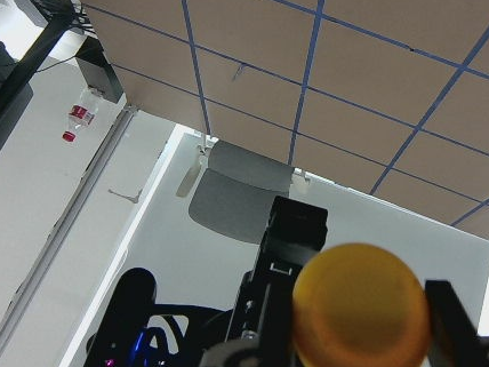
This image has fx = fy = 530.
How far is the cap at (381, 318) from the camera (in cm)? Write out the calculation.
Actual span ≈ 3.5 cm
Edge pixels: (294, 318), (429, 318)
Span in the image = 429 − 294 = 135 px
Depth = focal length × actual span ÷ span in the image = 530 × 3.5 ÷ 135 = 13.7 cm
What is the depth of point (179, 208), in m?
2.431
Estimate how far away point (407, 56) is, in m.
0.854
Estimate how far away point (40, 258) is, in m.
1.289
